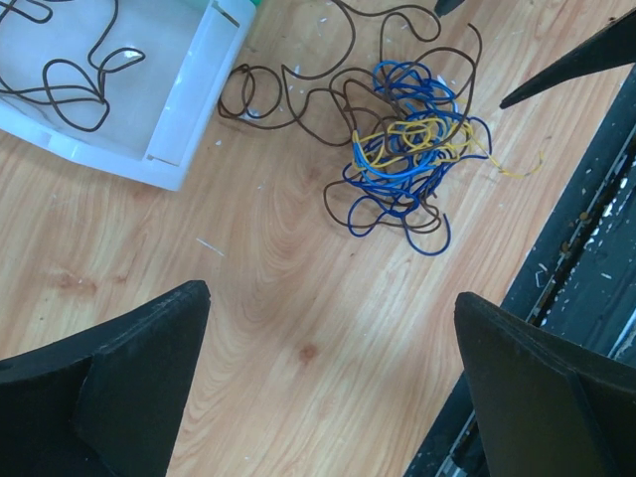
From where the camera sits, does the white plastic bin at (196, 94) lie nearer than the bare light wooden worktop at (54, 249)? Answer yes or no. Yes
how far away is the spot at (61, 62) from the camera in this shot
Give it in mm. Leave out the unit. 274
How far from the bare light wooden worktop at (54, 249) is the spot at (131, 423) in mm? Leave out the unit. 243
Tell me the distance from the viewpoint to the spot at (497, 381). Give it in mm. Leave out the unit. 109
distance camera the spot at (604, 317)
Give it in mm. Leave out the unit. 326
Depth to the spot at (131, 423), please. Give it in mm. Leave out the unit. 97
